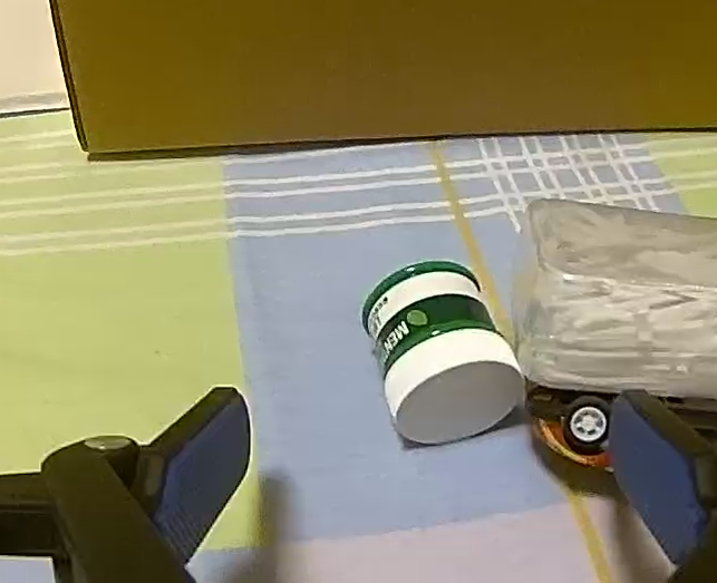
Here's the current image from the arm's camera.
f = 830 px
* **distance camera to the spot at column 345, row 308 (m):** 0.226
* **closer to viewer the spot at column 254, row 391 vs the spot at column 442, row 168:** spot at column 254, row 391
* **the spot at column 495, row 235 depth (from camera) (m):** 0.245
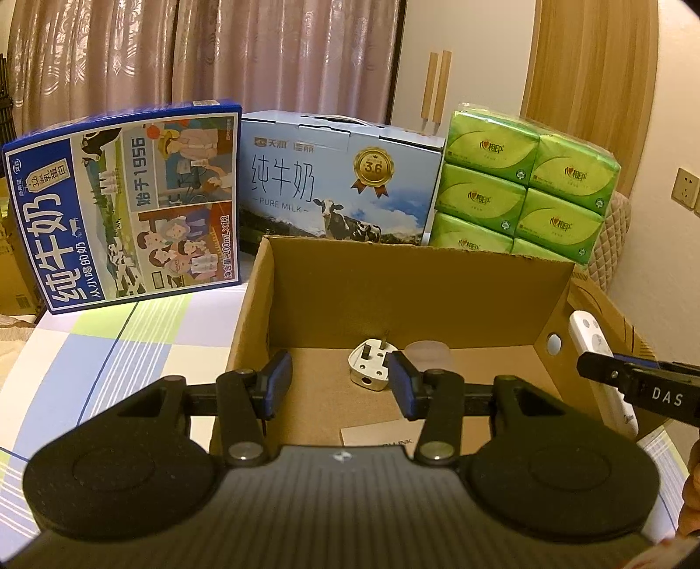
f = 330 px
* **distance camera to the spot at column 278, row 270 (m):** 0.275
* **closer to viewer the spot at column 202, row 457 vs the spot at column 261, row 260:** spot at column 202, row 457
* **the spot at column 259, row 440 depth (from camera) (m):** 0.064
